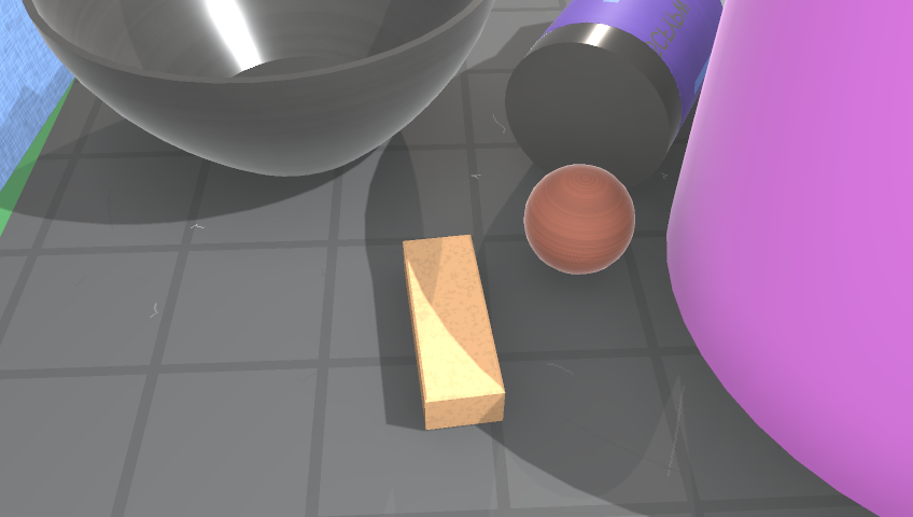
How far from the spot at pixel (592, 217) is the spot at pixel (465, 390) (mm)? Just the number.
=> 74
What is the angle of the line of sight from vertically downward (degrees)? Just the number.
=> 43
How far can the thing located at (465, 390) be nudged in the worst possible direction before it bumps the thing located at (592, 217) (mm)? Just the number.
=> 20
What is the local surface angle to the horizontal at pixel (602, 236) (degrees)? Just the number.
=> 64
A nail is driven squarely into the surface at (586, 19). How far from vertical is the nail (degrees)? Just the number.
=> 18
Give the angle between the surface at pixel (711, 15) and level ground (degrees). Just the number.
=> 55
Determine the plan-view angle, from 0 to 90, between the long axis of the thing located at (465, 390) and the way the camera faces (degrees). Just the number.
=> 9
